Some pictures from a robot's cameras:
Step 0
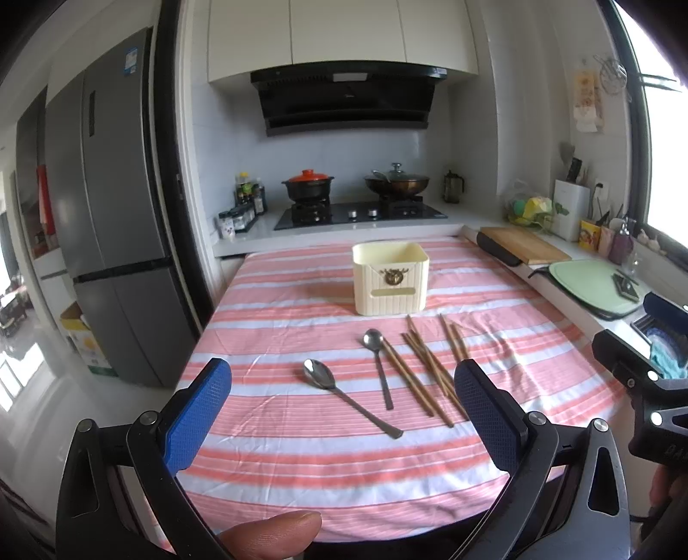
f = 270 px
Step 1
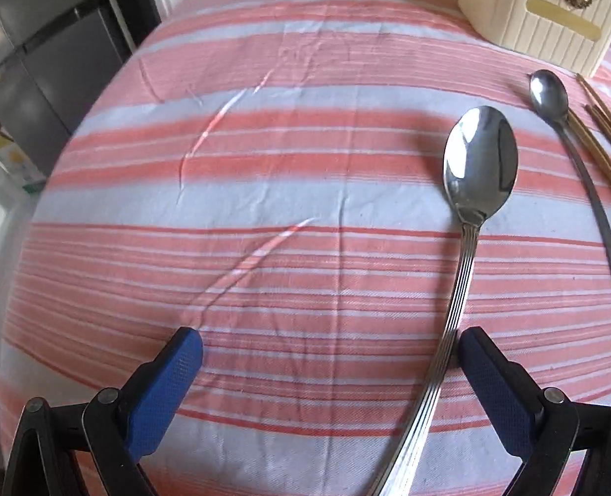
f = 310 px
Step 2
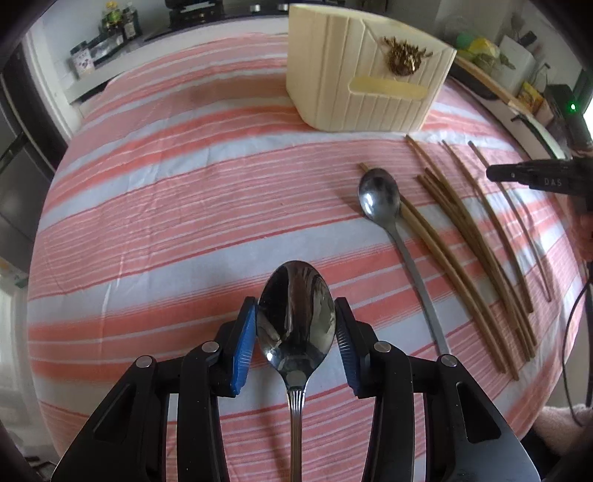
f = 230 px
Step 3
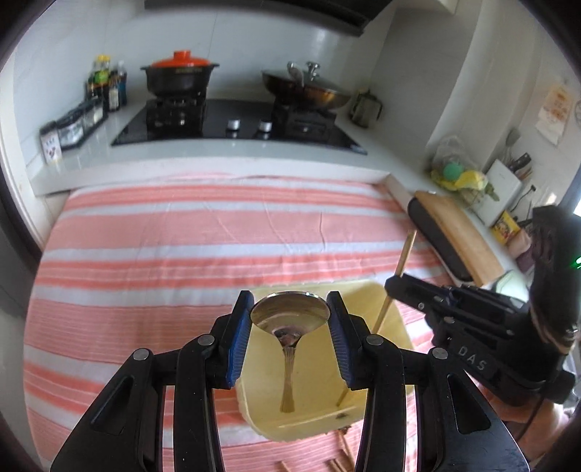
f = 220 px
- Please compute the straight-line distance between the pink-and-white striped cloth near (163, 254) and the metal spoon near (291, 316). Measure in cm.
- 28.0 cm.
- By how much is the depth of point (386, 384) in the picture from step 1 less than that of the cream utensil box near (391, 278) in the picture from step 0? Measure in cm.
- 43.7 cm.
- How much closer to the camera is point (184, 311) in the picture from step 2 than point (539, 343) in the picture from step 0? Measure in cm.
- 29.9 cm.
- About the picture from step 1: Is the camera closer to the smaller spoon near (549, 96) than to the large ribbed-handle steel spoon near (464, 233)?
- Nope.
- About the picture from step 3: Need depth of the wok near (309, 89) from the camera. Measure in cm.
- 52.6 cm.
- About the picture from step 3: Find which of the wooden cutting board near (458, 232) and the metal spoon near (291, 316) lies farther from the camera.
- The wooden cutting board.
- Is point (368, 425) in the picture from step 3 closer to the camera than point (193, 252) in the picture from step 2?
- Yep.
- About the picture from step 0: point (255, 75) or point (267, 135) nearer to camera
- Point (255, 75).
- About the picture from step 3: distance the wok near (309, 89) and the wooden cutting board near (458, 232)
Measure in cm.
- 55.4 cm.
